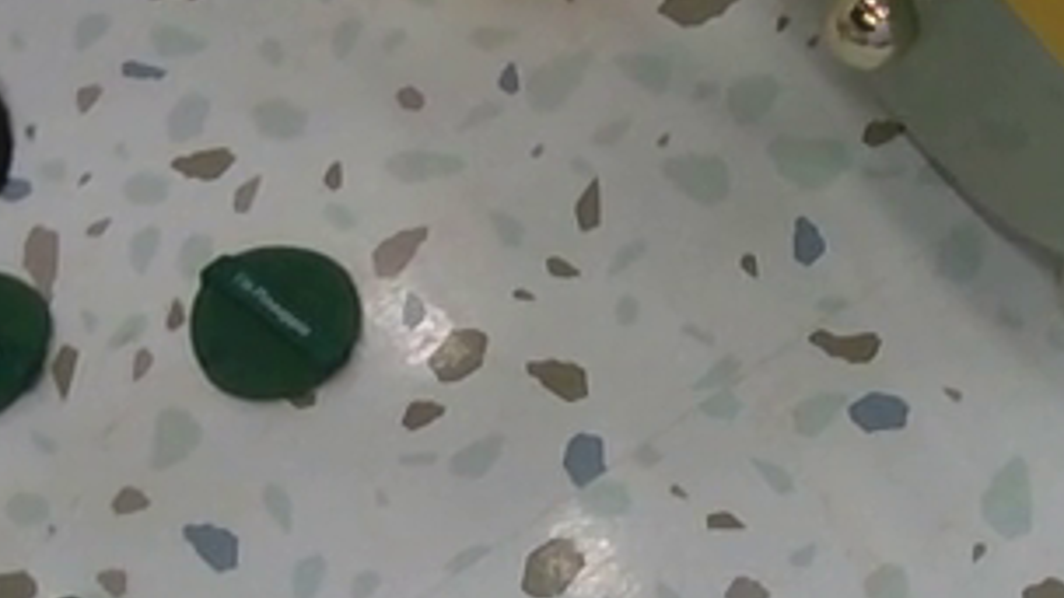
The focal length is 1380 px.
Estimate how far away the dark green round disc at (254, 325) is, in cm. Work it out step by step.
Real span ≈ 5.2 cm
Endpoints: (190, 325), (362, 325)
Span in the image = 362 - 190 = 172 px
Depth = focal length · real span / span in the image = 1380 · 5.2 / 172 = 41.7 cm
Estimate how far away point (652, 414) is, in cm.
38.6
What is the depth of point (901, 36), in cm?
34.6
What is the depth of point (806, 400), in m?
0.38
